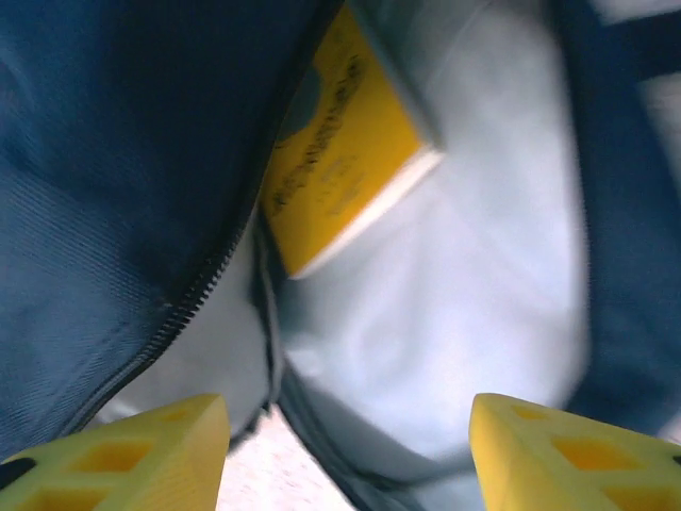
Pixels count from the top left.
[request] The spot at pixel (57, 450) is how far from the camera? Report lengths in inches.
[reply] around 2.6 in
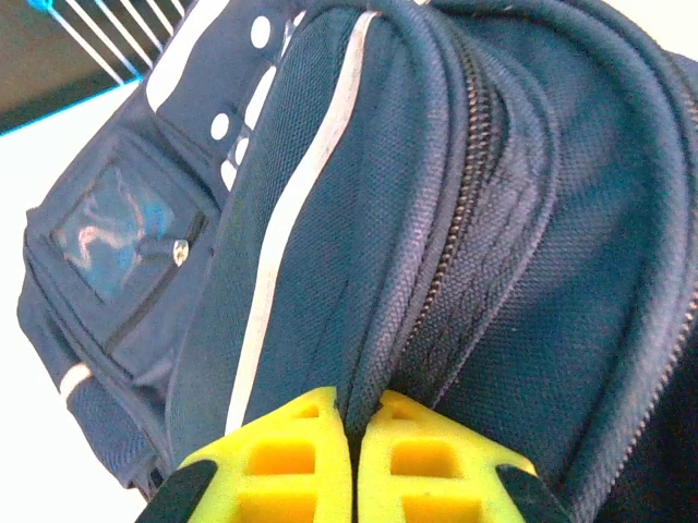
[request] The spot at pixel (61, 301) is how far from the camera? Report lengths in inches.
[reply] around 12.6 in
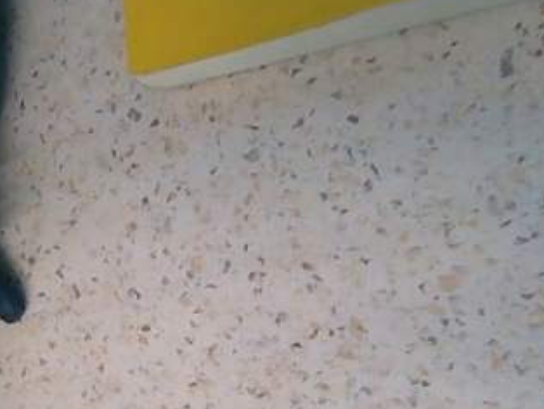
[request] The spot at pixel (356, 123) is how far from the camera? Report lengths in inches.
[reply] around 6.8 in
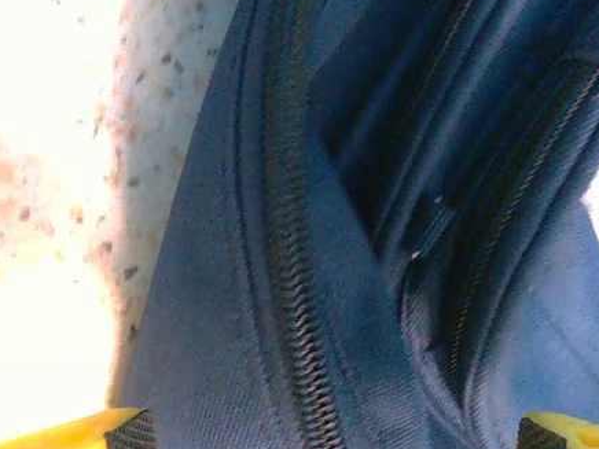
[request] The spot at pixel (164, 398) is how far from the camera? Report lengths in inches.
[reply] around 4.3 in
